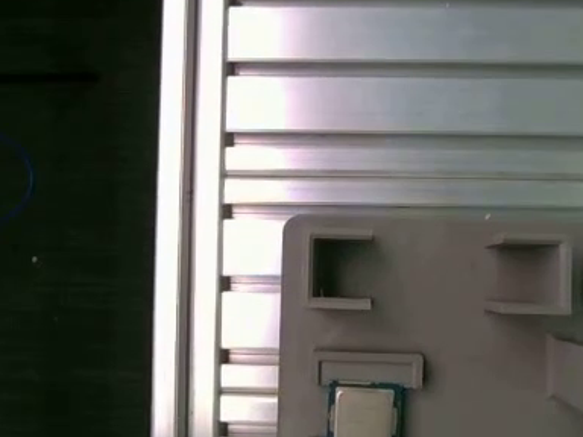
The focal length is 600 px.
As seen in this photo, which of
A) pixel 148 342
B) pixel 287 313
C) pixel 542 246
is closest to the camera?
pixel 542 246

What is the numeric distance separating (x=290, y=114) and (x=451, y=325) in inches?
5.70

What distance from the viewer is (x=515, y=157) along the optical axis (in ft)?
1.057

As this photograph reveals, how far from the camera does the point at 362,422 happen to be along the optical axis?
297 millimetres

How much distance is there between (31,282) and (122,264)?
0.190 meters

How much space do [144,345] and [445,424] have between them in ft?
3.219

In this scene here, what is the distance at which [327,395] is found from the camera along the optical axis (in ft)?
1.030

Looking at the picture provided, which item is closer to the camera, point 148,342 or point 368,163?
point 368,163

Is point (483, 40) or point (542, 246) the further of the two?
point (483, 40)

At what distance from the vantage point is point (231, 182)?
0.338 meters

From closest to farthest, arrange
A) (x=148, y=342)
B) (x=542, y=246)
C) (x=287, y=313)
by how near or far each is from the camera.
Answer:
(x=542, y=246), (x=287, y=313), (x=148, y=342)

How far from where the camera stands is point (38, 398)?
3.984 feet

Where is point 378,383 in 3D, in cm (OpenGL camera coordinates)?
(4.5, -8.5, -30.2)

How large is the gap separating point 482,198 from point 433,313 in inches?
2.70

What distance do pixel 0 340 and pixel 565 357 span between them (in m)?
1.206

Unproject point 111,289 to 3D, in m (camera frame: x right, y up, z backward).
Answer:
(-0.357, -0.142, -1.223)

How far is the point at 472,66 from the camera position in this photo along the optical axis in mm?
329

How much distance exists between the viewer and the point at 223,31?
1.136ft

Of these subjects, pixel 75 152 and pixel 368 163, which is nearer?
pixel 368 163

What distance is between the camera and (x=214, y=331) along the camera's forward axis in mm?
331

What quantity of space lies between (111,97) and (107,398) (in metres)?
0.604

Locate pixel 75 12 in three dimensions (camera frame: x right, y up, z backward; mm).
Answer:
(-441, 420, -1285)

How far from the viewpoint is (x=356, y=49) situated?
0.337 meters
